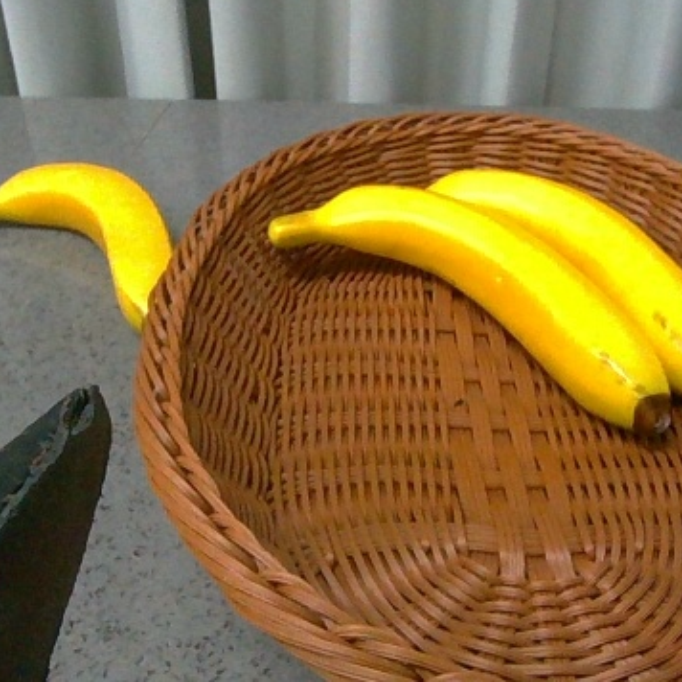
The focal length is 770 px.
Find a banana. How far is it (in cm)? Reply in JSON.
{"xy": [520, 280], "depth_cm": 32.9}
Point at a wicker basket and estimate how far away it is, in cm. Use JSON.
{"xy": [389, 489], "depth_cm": 27.1}
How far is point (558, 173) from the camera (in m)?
0.416
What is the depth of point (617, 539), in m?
0.255
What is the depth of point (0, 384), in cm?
33.8
